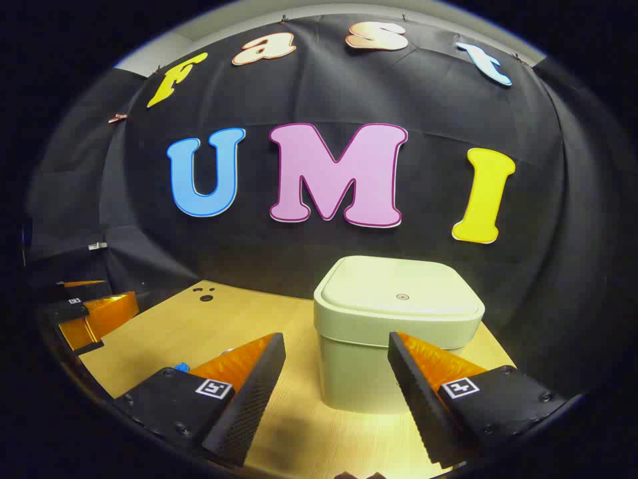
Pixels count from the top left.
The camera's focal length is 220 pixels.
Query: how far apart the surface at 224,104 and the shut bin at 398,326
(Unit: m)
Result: Around 0.75m.
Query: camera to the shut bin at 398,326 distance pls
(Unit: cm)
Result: Around 18cm.
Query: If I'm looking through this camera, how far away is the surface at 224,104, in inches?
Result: Around 19in.
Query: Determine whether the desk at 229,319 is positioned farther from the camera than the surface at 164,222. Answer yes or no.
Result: No.
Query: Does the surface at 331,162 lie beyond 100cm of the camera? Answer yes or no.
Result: No.
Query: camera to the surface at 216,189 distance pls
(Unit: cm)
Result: Around 58cm.
